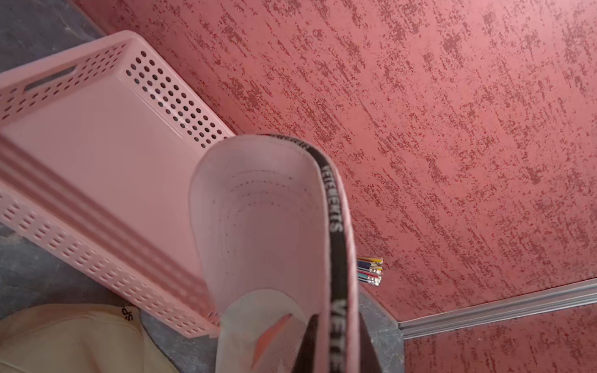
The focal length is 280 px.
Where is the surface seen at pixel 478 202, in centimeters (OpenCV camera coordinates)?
(35.9, 2.9, 52.9)

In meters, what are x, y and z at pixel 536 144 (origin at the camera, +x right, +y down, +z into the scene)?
(0.398, -0.065, 0.424)

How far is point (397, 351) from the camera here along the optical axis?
2.536 feet

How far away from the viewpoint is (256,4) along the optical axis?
0.416 meters

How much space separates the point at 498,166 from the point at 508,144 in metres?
0.045

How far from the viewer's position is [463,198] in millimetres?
533

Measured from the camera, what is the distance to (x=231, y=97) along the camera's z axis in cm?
53.0

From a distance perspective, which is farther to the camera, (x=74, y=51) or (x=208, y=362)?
(x=208, y=362)

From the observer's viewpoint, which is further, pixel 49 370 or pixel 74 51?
pixel 74 51

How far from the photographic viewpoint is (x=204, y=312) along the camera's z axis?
1.456 feet

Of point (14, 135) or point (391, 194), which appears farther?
point (391, 194)

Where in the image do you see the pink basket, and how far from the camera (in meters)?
(78, 149), 0.404 meters

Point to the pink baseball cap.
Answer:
(266, 220)

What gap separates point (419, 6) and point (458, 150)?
0.781ft

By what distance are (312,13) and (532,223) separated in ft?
1.842

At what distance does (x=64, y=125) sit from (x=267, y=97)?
0.275 metres

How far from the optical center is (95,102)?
438 mm

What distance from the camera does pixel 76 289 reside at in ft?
1.176

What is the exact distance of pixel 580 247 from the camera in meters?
0.533
